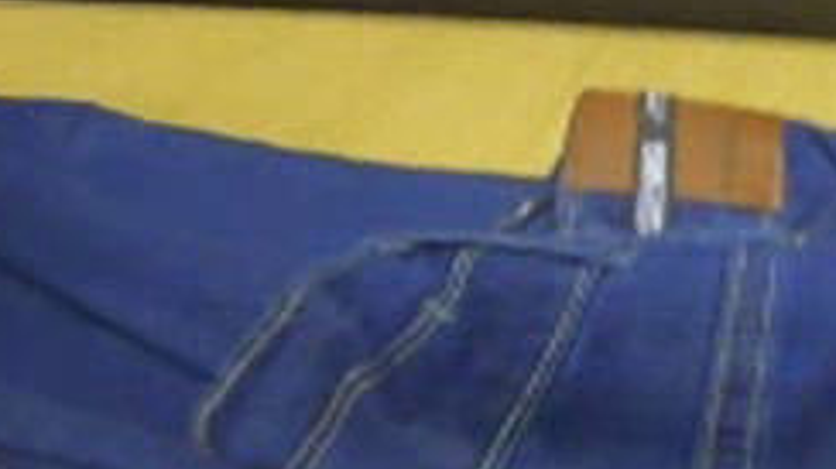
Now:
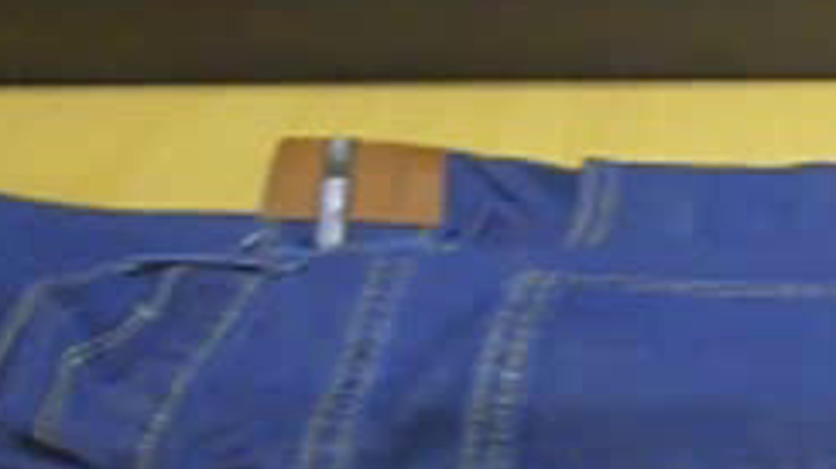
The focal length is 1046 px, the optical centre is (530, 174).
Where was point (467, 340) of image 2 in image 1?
out of view
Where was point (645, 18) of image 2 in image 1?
out of view
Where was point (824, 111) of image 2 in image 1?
out of view
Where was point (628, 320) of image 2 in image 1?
out of view
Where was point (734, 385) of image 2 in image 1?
out of view
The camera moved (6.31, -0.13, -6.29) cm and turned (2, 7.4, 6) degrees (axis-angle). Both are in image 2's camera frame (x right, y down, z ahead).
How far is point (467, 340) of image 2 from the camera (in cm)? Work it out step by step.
In image 1: out of view, so can't triangulate
Depth ≈ 26.0 cm
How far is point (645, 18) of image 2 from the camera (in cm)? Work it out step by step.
In image 1: out of view, so can't triangulate
Depth ≈ 42.7 cm
